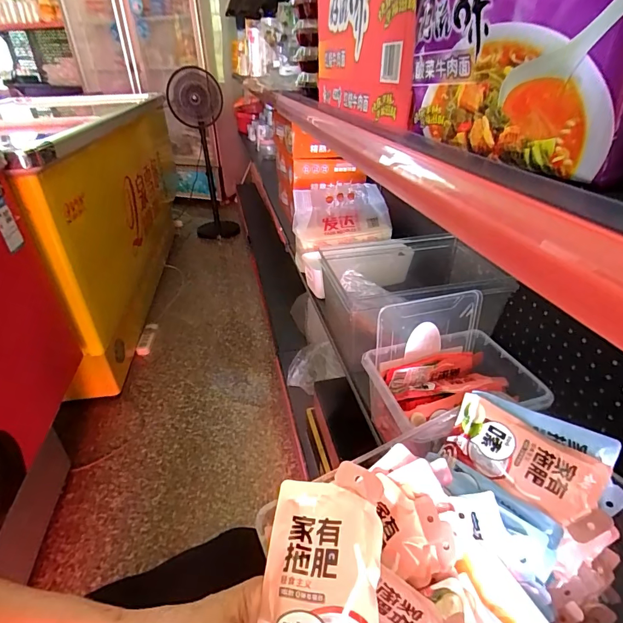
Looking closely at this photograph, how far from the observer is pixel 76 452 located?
1.240 meters

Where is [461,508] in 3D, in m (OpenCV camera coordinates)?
(0.130, 0.171, 0.341)

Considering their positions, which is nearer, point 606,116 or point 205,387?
point 606,116

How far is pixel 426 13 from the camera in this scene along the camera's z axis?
0.304m

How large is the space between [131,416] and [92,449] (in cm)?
15.0

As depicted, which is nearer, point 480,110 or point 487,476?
point 480,110

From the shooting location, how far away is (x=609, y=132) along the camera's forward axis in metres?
0.213

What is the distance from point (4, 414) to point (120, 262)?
91.4 centimetres

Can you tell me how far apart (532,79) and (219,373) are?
1.414m

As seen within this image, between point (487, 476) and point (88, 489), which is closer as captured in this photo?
point (487, 476)

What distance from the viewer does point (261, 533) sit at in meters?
0.325

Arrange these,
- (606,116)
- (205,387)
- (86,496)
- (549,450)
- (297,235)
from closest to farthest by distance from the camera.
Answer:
(606,116)
(549,450)
(297,235)
(86,496)
(205,387)

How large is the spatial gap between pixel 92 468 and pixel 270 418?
550 mm

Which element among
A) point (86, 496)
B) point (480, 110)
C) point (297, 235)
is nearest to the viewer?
point (480, 110)

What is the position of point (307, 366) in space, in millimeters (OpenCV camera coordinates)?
(-12, 159, 1132)

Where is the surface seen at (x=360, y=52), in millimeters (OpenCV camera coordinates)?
(66, -349, 527)

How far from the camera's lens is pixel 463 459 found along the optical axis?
1.398 feet

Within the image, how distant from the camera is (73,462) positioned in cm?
120.7

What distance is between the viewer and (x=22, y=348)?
0.850m

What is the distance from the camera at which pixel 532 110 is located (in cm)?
24.2

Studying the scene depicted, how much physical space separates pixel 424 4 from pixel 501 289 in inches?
18.02

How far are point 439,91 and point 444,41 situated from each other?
33 mm

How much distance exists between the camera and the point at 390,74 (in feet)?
1.431
